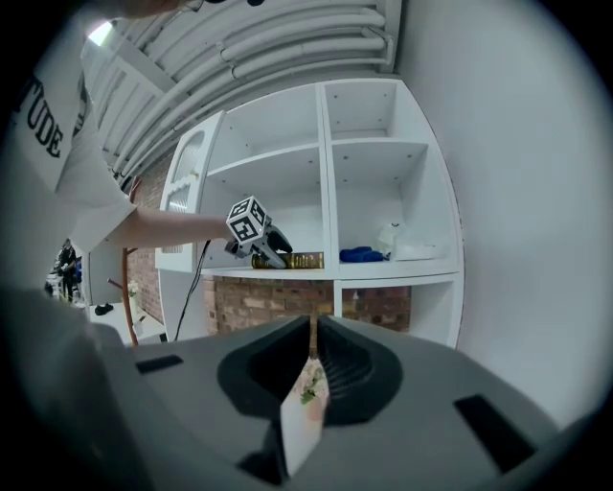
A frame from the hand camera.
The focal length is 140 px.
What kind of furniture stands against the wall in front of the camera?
A white shelving unit with open compartments stands against the wall.
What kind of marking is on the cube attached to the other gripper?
Black and white square marker patterns
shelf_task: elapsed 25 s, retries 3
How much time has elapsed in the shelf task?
The shelf task has been running for 25 seconds.
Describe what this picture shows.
A fisheye view from a gripper holding a thin card with a plant print, while a person's arm reaches another gripper with a marker cube toward a long dark and gold item on a white shelf.
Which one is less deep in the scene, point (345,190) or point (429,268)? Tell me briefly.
Point (429,268).
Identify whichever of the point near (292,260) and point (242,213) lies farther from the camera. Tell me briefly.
The point near (292,260) is more distant.
